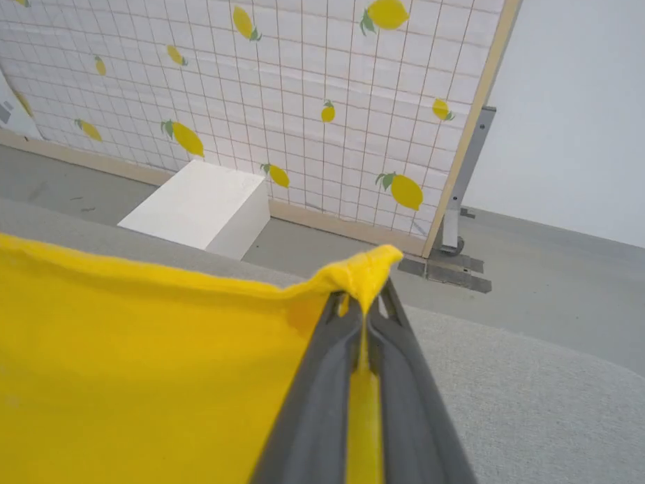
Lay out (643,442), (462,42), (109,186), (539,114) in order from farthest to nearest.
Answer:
(109,186)
(539,114)
(462,42)
(643,442)

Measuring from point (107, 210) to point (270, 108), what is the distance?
60.7 cm

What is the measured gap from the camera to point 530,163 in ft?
2.748

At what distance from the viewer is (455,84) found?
620mm

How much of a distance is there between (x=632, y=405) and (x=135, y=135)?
1173 millimetres

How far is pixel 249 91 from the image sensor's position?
777 mm

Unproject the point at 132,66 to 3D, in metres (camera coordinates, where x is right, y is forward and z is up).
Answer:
(-0.447, 0.839, 0.415)

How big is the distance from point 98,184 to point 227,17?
0.727 meters

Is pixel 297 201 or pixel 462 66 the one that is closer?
pixel 462 66

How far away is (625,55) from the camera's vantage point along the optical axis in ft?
2.048

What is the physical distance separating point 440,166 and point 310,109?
12.20 inches

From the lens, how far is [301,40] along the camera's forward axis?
66.5cm

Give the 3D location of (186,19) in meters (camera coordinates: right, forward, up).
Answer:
(-0.276, 0.716, 0.453)

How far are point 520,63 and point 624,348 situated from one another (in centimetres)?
69.3

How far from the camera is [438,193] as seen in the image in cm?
78.4

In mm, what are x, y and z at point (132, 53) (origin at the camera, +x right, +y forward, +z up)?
(-433, 814, 433)

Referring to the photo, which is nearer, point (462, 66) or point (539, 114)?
point (462, 66)

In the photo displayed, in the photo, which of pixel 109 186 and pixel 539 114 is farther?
pixel 109 186

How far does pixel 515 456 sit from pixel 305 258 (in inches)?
27.27

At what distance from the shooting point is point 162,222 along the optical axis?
2.667 feet

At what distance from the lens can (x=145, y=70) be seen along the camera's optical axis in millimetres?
834

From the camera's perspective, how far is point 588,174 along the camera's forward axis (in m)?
0.803

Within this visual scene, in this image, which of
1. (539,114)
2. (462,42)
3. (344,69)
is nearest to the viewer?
(462,42)
